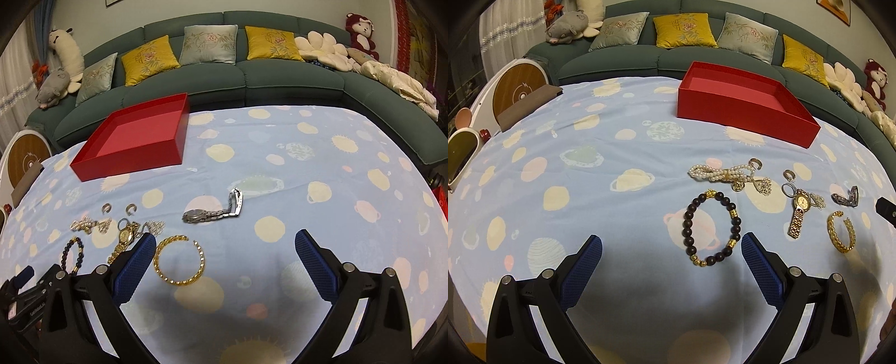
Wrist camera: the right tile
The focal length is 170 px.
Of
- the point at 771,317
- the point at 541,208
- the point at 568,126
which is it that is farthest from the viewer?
the point at 568,126

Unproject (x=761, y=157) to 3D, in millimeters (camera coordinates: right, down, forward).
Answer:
(117, -41, 207)

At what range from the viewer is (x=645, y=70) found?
2.516ft

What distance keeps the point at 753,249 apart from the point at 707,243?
5.1 cm

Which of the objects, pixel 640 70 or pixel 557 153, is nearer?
pixel 557 153

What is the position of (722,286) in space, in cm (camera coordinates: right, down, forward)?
(3.9, 7.7, 11.7)

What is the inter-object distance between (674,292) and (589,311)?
0.231 feet

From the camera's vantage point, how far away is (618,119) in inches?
9.98

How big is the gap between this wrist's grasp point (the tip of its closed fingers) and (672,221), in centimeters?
2.2

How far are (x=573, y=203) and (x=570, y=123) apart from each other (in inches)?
7.01

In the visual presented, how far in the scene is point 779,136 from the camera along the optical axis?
0.234m

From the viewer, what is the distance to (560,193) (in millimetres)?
163

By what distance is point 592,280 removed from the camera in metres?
0.115

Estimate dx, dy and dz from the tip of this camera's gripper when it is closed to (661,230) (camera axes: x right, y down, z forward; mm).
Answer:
(-10, 2, 15)

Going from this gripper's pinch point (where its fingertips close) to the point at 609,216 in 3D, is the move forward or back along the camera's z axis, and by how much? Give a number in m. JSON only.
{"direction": "forward", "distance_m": 0.020}

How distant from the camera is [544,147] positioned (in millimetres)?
213

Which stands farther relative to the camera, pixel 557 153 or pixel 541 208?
pixel 557 153

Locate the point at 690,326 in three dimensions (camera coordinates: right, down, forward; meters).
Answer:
(0.013, 0.102, 0.097)

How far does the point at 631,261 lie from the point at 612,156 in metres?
0.127

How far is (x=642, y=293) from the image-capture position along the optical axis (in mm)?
113

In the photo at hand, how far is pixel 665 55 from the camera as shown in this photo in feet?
2.429

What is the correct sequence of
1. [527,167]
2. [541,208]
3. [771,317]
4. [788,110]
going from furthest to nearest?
[788,110], [527,167], [541,208], [771,317]

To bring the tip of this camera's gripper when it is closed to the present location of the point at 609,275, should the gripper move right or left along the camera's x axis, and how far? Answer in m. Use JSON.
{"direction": "left", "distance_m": 0.050}

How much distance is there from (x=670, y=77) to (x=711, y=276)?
93.5 cm

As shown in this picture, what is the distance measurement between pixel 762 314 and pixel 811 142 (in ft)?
0.900

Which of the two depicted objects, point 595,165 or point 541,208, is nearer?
point 541,208

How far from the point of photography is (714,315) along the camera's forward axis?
10.3 centimetres
